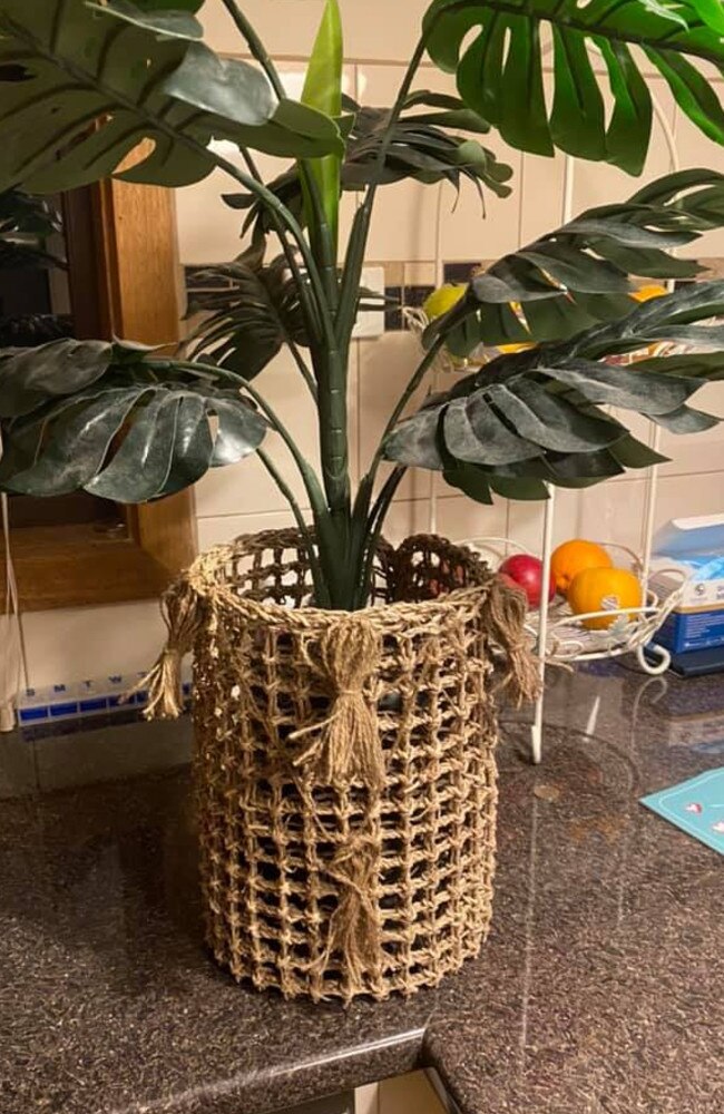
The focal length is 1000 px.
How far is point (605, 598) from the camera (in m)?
1.188
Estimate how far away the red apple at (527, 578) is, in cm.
120.9
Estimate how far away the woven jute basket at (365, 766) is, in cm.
72.0
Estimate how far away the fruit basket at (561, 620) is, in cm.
115.4
